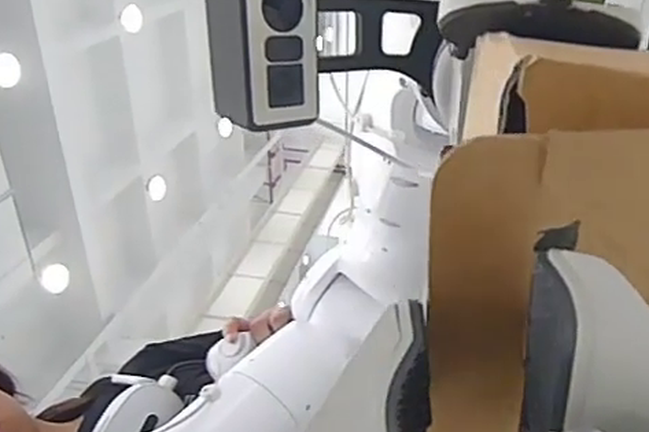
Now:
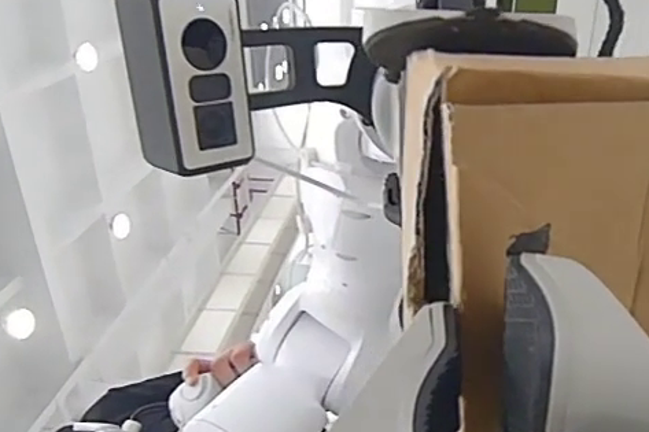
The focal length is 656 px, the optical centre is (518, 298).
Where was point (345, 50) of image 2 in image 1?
[411, 21]
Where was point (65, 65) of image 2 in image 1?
[110, 25]
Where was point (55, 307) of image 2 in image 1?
[89, 264]
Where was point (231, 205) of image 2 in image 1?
[265, 173]
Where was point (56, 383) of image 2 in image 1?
[86, 339]
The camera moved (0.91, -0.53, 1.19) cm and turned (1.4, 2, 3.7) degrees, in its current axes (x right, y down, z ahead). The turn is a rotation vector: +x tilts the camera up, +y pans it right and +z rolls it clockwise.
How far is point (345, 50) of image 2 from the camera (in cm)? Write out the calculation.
In image 1: (411, 21)
Lens distortion: small
With the camera's turn undone = (411, 21) rotated by (-1.4, -2, -3.7) degrees = (371, 46)
Disparity in x = 371 - 345 = 26 px
Pixels from centre = 371 - 518 = -147 px
Depth = (focal length * move right - pixels from centre * move ahead) / disparity = (656 * 0.91 - (-147) * 1.19) / 26 = (596.96 - (-174.93)) / 26 = 771.89 / 26 = 29.7 cm
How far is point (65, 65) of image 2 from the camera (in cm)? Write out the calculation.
In image 1: (110, 25)
Lens distortion: too large to triangulate
Depth by eye ~ 420.3 cm
